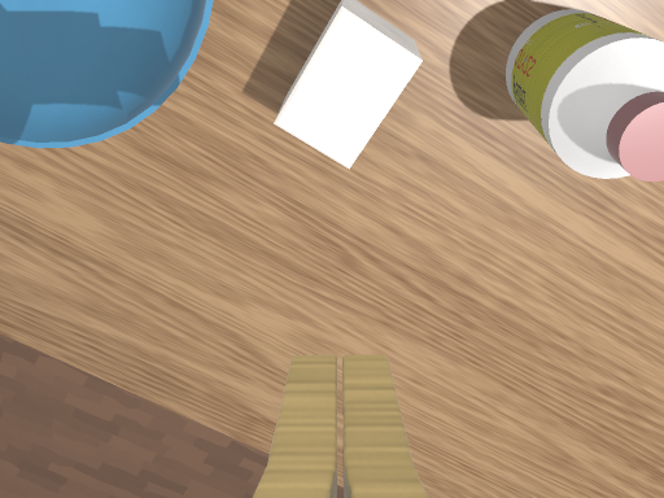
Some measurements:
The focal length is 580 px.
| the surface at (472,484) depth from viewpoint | 482 mm |
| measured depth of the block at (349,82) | 269 mm |
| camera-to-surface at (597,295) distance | 386 mm |
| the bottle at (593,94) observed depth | 226 mm |
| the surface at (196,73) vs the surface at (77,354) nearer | The surface at (196,73) |
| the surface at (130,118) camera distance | 293 mm |
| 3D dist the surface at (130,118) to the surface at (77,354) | 222 mm |
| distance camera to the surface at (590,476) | 470 mm |
